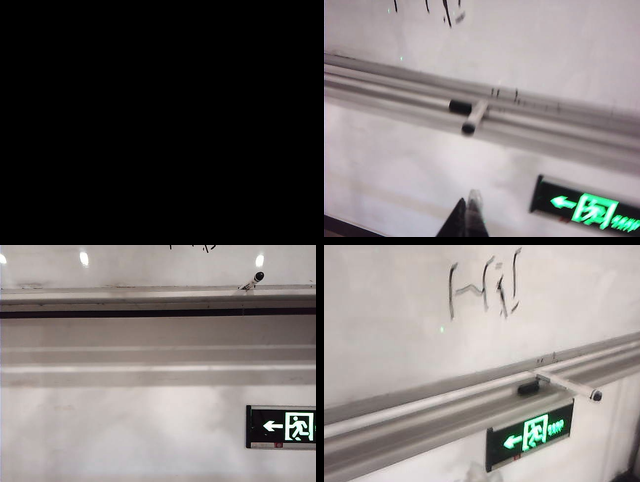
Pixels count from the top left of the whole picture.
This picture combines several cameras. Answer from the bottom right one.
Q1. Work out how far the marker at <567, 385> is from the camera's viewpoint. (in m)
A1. 0.486

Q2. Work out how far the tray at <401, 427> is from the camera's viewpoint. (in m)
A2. 0.402

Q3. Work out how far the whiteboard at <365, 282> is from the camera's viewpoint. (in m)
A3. 0.333

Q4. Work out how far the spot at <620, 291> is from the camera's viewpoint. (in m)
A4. 0.585

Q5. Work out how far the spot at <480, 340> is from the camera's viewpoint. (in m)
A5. 0.445

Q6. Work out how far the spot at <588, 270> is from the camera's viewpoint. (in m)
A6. 0.515

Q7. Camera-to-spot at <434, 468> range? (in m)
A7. 0.521

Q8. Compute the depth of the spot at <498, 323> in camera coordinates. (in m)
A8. 0.451

